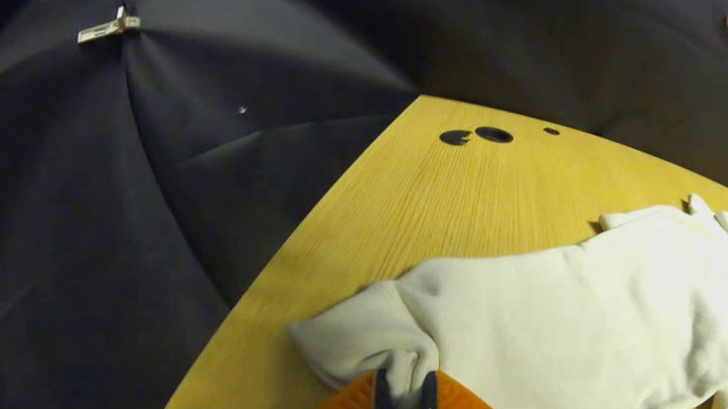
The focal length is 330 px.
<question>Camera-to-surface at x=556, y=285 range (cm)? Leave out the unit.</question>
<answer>18.6</answer>
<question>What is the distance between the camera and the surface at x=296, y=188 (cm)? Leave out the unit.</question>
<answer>53.1</answer>
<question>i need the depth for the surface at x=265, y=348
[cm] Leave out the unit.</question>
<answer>15.7</answer>
